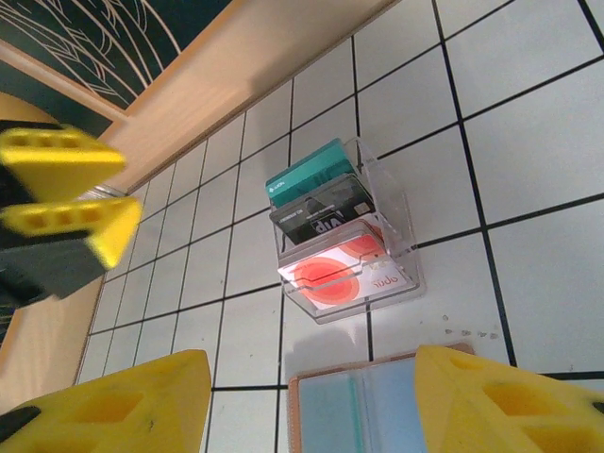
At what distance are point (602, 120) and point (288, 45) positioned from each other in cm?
39.5

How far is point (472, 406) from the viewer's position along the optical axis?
0.062m

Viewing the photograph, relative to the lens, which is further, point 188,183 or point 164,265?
point 188,183

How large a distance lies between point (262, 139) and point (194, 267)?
201 mm

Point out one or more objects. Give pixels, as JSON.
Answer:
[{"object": "clear stand", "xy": [400, 222]}]

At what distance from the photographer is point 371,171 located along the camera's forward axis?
293mm

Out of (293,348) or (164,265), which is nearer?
(293,348)

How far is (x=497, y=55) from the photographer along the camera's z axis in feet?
1.009

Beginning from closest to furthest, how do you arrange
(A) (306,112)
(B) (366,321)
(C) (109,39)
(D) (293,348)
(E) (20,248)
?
(E) (20,248) < (B) (366,321) < (D) (293,348) < (A) (306,112) < (C) (109,39)

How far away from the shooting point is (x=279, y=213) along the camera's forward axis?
32.2cm

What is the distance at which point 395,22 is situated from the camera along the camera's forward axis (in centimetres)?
40.9

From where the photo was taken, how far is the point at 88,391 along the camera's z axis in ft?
0.229

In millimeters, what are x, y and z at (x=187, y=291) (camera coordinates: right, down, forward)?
(-156, 83, 509)

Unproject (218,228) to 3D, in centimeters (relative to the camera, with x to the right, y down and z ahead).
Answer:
(-11.4, -0.2, 51.0)

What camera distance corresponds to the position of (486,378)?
0.234 feet

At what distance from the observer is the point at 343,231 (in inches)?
10.95

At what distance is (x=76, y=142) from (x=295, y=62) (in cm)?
38.7

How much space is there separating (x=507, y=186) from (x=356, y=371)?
17.6cm
